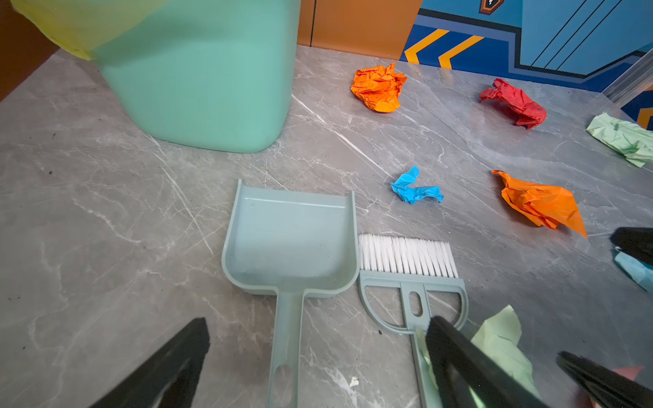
- How far ahead of the fingertips is the dustpan lip, measured along the gripper's pointing direction? (Unit: centimetres) Tell me briefly.
- Still 7.1 centimeters.
- Please estimate the fingertips' distance from the small blue scrap at (411, 194). (Unit: centimetres) Tell me briefly.
- 22.6 centimeters in a straight line.
- Determine the left-right offset of the dustpan lip from the fingertips. (Unit: centimetres) Tell me briefly.
- From here, 4.3 centimeters left.
